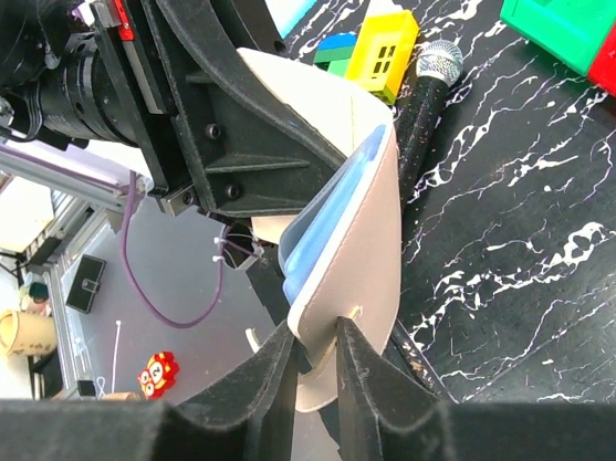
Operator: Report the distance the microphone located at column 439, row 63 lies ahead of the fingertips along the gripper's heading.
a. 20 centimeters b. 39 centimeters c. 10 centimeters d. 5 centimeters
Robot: b
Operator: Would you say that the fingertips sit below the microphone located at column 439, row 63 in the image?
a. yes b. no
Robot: a
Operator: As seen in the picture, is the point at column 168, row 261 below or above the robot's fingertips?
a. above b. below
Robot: a
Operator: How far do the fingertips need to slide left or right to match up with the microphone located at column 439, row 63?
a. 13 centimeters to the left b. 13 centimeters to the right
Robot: b
